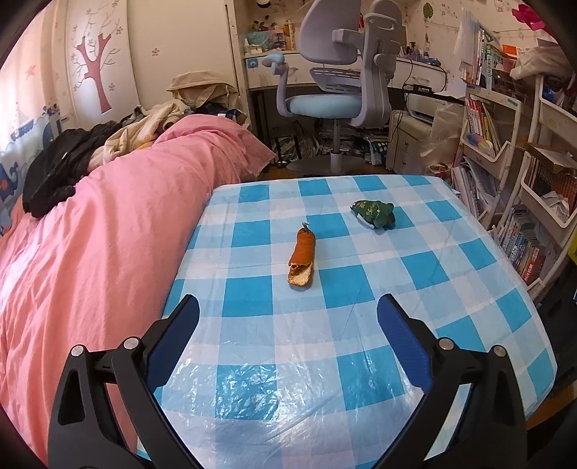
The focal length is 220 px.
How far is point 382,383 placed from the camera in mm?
155

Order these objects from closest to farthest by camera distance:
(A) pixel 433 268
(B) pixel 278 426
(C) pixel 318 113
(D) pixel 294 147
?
(B) pixel 278 426 < (A) pixel 433 268 < (C) pixel 318 113 < (D) pixel 294 147

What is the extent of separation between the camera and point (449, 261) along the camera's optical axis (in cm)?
24.9

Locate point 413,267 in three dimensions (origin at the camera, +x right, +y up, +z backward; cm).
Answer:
(16.4, -4.2, -25.4)

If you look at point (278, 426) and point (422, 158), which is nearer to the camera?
point (278, 426)

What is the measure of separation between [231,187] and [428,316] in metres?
0.408

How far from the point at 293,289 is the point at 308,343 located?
69 mm

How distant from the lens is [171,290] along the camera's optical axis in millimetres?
253

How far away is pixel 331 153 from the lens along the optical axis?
36.53 inches

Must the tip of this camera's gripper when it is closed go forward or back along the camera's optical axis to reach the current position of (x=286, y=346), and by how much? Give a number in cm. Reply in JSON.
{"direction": "forward", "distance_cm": 6.6}

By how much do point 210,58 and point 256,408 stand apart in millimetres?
1323

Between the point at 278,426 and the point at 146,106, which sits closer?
the point at 278,426

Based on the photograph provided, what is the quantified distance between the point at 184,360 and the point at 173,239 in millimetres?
179

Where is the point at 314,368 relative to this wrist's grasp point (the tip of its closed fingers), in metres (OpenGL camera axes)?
(0.025, -0.087, -0.046)

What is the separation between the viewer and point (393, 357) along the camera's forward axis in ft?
0.567

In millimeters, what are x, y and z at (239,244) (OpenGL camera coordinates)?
(-67, -13, -314)

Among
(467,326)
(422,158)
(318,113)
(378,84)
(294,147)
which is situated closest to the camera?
(467,326)

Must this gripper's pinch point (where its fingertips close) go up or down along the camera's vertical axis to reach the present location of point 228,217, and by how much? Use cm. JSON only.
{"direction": "up", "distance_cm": 6.4}

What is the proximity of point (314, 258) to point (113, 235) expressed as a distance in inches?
11.99

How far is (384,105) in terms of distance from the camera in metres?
0.554

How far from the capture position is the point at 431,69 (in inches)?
33.77

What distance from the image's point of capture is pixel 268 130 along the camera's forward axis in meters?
1.443

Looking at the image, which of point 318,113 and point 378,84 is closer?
point 378,84

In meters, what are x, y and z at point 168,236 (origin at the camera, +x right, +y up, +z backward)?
(-0.176, -0.002, -0.297)

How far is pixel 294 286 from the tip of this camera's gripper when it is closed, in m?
0.125

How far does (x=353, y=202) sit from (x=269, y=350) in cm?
27.7

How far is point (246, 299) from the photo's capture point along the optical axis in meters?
0.243
